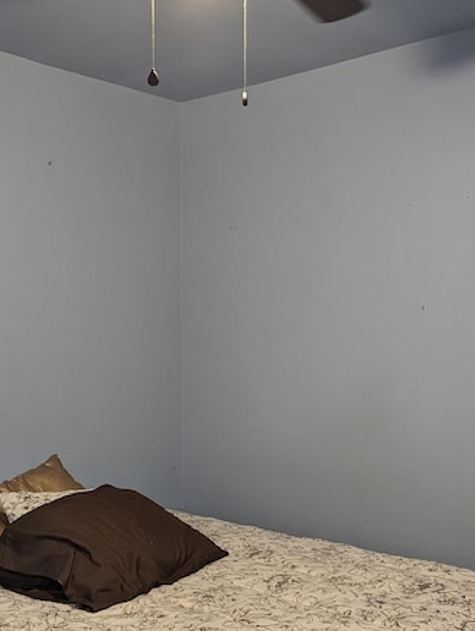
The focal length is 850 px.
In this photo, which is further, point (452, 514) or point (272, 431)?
point (272, 431)

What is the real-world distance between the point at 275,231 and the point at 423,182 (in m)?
0.74

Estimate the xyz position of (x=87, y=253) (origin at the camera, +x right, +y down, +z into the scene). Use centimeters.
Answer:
(-67, -27, 382)

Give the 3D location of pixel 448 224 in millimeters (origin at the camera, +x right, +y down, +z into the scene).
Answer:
(799, -338, 3299)

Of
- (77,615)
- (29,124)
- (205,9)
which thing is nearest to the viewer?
(77,615)

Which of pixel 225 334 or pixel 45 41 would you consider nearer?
pixel 45 41

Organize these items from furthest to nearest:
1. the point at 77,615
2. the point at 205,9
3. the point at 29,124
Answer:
the point at 29,124 → the point at 205,9 → the point at 77,615

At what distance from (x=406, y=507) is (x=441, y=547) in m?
0.21

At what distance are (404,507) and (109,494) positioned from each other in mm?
1241

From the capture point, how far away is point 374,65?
3.55 meters

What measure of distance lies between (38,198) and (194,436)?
133 cm

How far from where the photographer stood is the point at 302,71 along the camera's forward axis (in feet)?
12.4

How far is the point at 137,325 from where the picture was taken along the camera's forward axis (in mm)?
4000

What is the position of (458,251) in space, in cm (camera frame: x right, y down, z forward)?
(83, -23, 326)

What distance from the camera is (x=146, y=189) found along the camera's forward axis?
13.4ft

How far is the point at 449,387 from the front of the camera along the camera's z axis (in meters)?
3.25

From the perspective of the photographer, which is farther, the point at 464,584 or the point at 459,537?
the point at 459,537

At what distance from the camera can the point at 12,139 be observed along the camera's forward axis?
356cm

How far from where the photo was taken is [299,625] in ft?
6.91

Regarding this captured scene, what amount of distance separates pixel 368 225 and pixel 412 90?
0.54 meters

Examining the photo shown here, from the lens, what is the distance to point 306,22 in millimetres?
3201

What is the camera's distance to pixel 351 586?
2444 millimetres

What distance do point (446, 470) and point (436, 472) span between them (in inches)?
1.7
